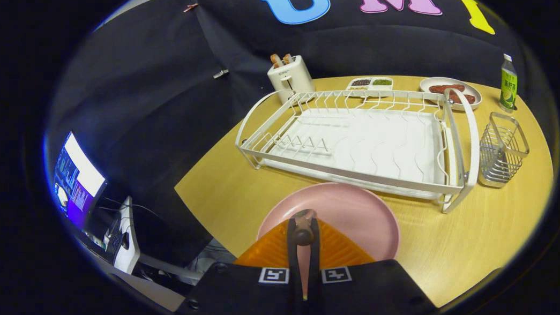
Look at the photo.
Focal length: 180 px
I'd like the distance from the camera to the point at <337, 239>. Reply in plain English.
Approximately 4.1 in.

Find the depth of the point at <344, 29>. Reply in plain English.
Estimated at 19.5 in.

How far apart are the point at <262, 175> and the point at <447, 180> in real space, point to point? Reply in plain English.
That's roughly 13.9 in.

